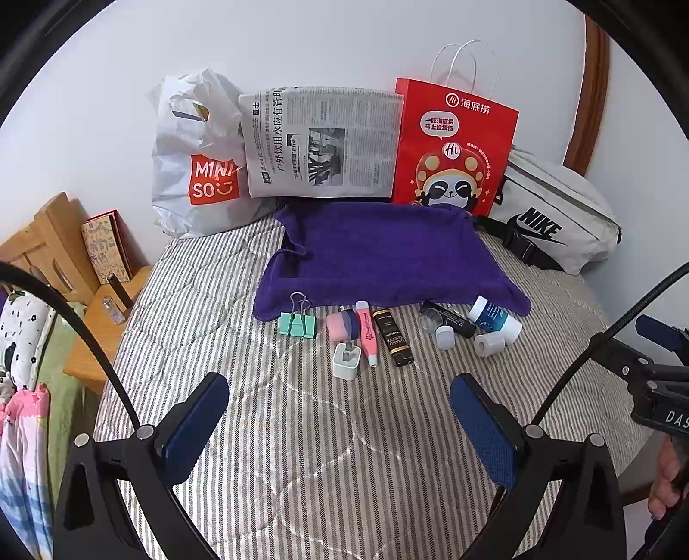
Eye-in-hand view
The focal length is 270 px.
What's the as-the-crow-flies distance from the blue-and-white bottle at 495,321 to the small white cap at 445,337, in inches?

It's about 3.0 inches.

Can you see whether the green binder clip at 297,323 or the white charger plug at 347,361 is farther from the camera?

The green binder clip is the more distant one.

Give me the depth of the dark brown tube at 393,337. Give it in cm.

Approximately 29.8 centimeters.

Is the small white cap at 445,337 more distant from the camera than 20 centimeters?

Yes

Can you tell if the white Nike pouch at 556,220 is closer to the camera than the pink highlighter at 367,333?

No

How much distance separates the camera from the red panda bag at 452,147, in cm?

Close to 38.7 centimeters.

